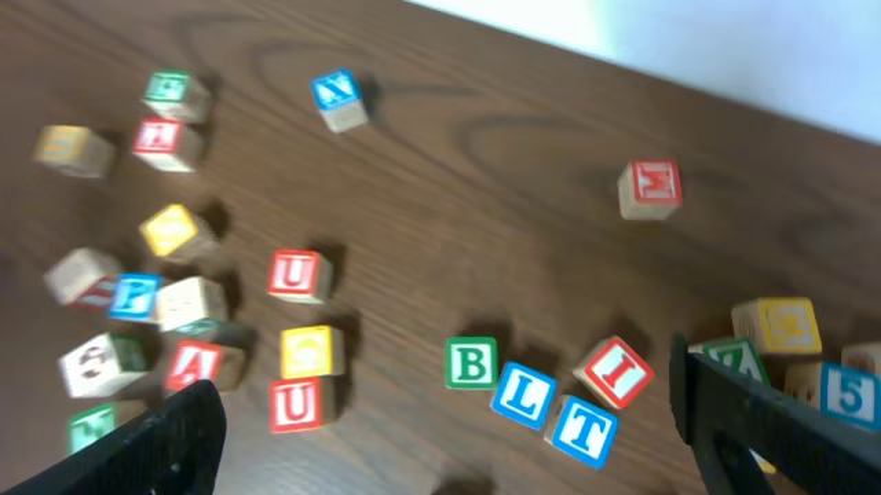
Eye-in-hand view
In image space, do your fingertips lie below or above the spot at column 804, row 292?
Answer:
below
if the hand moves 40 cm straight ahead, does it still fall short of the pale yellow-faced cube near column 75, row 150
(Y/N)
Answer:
N
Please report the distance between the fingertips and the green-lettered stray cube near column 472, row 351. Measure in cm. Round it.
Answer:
approximately 18 cm
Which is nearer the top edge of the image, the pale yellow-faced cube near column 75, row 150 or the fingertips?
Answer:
the pale yellow-faced cube near column 75, row 150
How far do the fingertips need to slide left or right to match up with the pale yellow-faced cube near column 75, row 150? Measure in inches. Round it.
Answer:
11 in left
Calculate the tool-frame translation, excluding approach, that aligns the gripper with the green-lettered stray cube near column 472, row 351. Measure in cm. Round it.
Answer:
2 cm right and 10 cm down
